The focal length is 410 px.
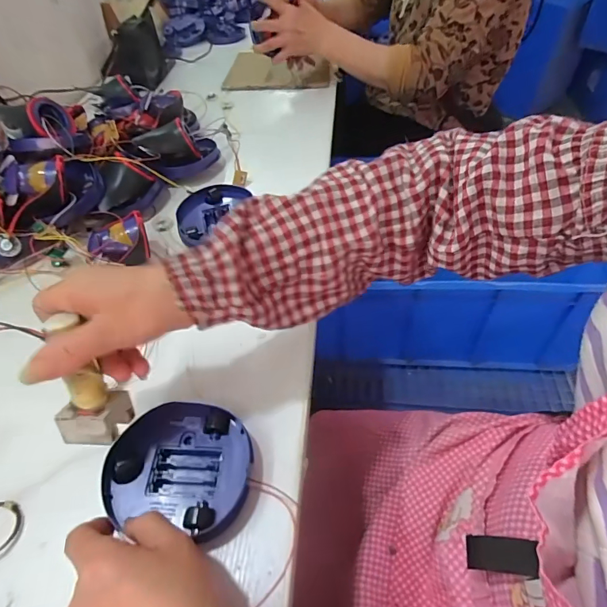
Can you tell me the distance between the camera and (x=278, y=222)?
0.978ft

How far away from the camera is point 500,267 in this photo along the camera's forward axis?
11.97 inches

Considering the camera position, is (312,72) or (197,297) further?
(312,72)

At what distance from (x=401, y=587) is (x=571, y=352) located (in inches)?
21.75

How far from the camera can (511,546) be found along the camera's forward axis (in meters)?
0.311

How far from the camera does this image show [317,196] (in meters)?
0.298

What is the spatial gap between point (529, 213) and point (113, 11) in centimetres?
111.9

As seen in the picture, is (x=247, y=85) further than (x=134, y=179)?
Yes

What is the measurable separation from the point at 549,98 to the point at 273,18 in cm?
188.8

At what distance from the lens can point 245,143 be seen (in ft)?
2.589

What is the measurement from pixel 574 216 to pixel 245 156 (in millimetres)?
663

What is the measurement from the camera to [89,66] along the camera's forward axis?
3.009ft

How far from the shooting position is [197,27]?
1072mm

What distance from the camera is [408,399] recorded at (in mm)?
769

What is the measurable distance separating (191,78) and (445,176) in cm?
91.2

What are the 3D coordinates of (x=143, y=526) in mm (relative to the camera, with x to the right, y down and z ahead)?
(-105, 146, 270)

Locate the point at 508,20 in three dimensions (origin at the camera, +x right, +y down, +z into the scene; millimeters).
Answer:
(377, -518, 756)

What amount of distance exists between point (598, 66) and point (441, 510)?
7.652 feet

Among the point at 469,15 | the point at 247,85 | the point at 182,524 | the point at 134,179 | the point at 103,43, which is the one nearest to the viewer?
the point at 182,524

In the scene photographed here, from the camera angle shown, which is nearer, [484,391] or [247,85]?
[484,391]

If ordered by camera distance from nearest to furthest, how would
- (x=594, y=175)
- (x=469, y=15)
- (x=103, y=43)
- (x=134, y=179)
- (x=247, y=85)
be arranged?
(x=594, y=175) → (x=134, y=179) → (x=469, y=15) → (x=247, y=85) → (x=103, y=43)

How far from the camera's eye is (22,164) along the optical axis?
50.0 cm

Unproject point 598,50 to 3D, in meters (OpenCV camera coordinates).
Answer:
(1.318, -1.130, 1.845)
